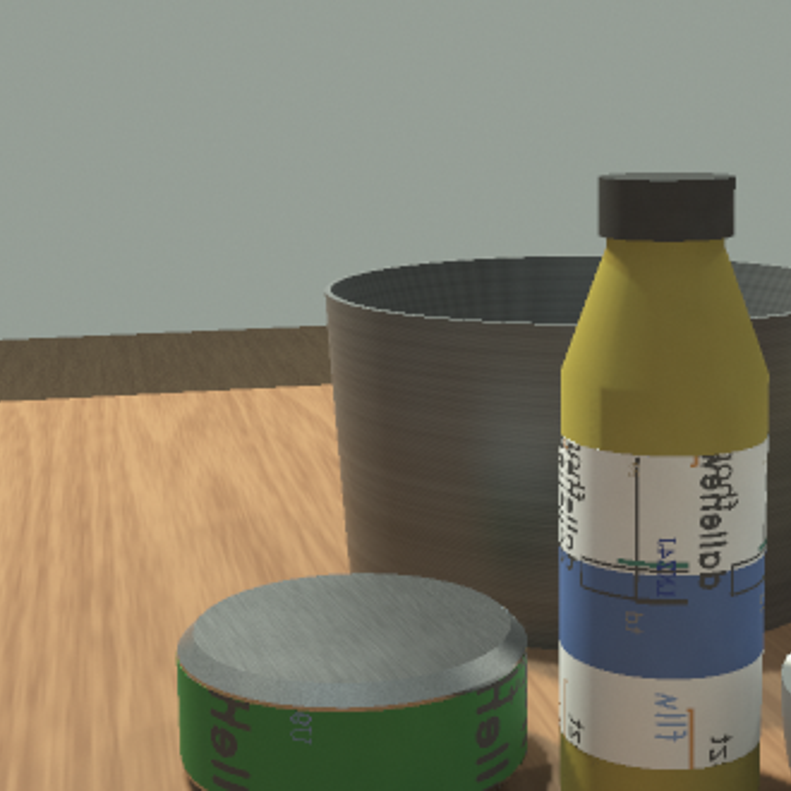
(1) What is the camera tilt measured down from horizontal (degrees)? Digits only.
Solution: 11
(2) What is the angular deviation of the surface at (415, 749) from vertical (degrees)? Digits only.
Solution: 0
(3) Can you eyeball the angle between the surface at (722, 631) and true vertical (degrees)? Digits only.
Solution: 0
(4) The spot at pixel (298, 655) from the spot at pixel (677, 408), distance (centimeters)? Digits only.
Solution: 10.5
